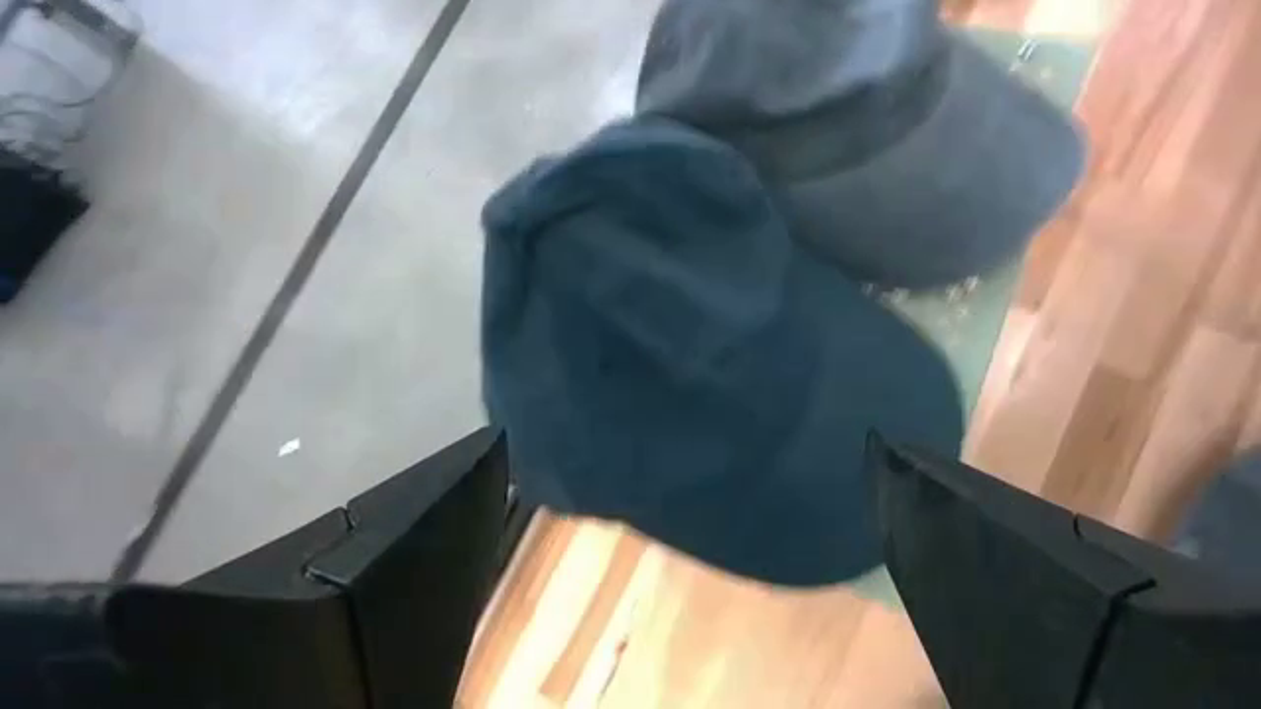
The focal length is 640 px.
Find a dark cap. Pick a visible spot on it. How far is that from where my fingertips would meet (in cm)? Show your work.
Where the fingertips would meet: at (693, 471), depth ≈ 11.0 cm
Dark cap: at (688, 355), depth ≈ 24.8 cm
Ahead = object depth - fingertip depth = 24.8 - 11.0 = 13.8 cm
Right of the fingertips ≈ 1.1 cm
Down from the fingertips ≈ -2.1 cm
Distance = sqrt(ahead^2 + right^2 + down^2) = sqrt(13.8^2 + 1.1^2 + (-2.1)^2) = 14.0 cm
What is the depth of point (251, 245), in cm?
189.0
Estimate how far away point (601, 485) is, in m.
0.254
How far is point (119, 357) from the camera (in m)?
1.935
